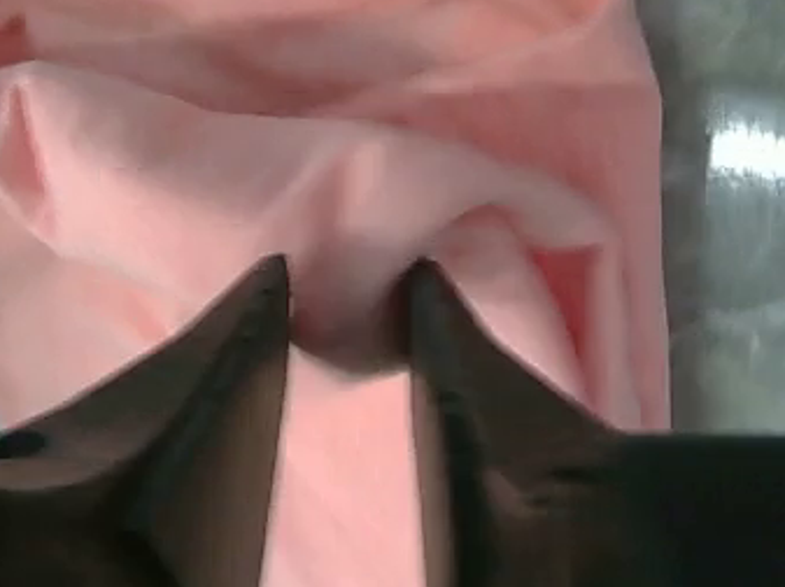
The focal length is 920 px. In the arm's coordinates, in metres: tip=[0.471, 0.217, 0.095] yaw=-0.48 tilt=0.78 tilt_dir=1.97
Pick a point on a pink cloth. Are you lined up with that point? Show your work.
Pink cloth: at (385, 80)
Where the gripper would land if it went straight down: (346, 276)
Gap right in the image ≈ -0.036 m (measured in the arm's xy plane; from this camera angle, the point appears right of the landing spot)
Gap up in the image ≈ 0.011 m
Image right, in the arm's axes = (cos(yaw), sin(yaw)) = (cos(-0.48), sin(-0.48)) = (0.887, -0.462)
Image up, in the arm's axes = (-sin(yaw), cos(yaw)) = (0.462, 0.887)
Move = gap right · image right + gap up · image up = -0.036 · (0.887, -0.462) + 0.011 · (0.462, 0.887) = (-0.027, 0.026) m
Goal = tip + move = (0.471, 0.217) + (-0.027, 0.026) = (0.444, 0.243) m
Length of the move = √((-0.027)² + 0.026²) = 0.037 m
Lined up (within 0.02 m)? 0.037 ≥ 0.02, so no
